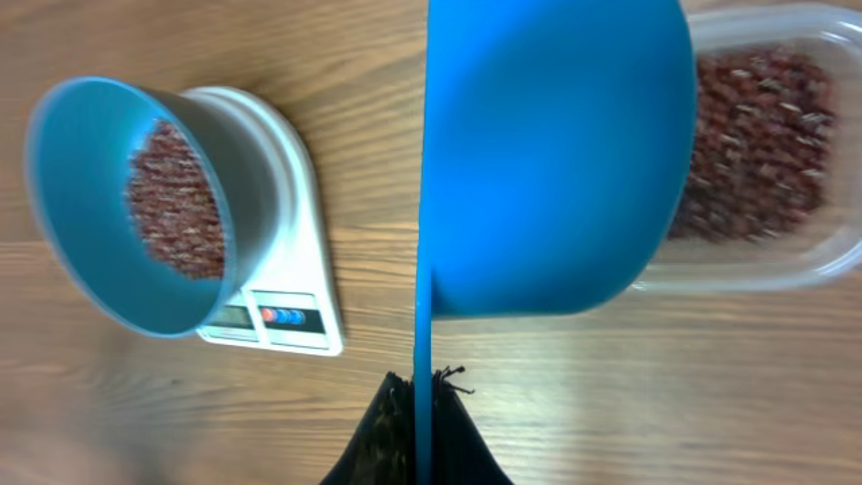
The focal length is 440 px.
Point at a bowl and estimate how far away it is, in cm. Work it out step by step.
Position in the image: (97, 113)
Edge pixels: (45, 95), (238, 288)
Apparent size = sqrt((238 - 45)^2 + (288 - 95)^2) = 273 px
True size: about 16.5 cm
Distance from the camera = focal length * true size / apparent size = 440 * 16.5 / 273 = 26.6 cm
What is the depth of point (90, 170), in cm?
31.5
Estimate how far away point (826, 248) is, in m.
0.24
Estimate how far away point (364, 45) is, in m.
0.29
